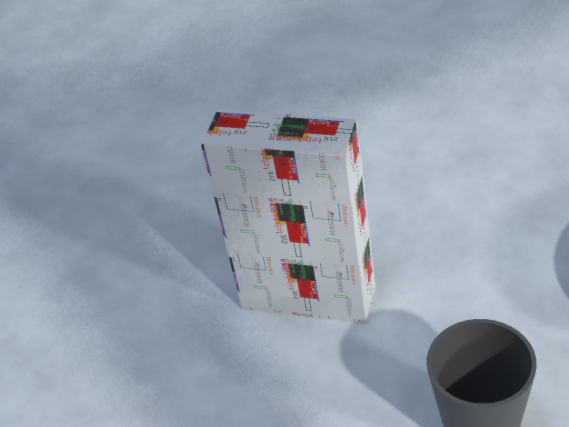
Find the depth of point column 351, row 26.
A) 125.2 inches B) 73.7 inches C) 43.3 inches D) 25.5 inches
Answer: C
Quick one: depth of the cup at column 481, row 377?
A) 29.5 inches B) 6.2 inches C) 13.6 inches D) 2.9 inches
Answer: A
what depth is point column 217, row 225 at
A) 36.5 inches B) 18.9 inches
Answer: A
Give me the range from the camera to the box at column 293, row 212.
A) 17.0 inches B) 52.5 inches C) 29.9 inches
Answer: C
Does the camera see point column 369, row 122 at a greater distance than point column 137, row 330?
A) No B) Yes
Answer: B
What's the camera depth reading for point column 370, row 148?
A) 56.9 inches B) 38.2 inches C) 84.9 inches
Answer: B
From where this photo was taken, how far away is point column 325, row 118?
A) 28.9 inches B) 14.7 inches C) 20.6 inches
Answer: A
